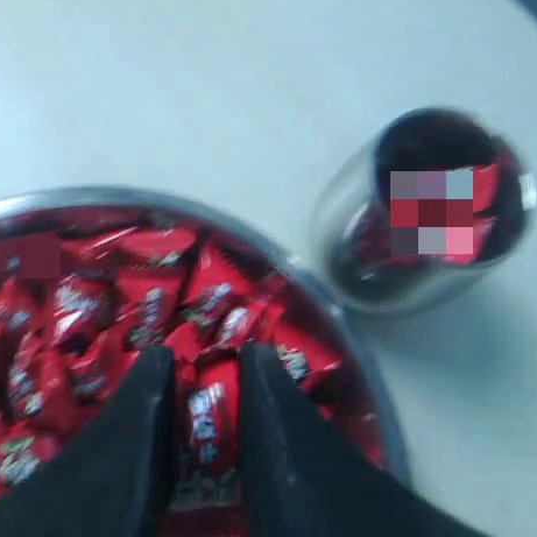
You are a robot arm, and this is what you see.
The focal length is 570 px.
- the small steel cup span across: 3.5 inches
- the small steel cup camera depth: 9.2 inches
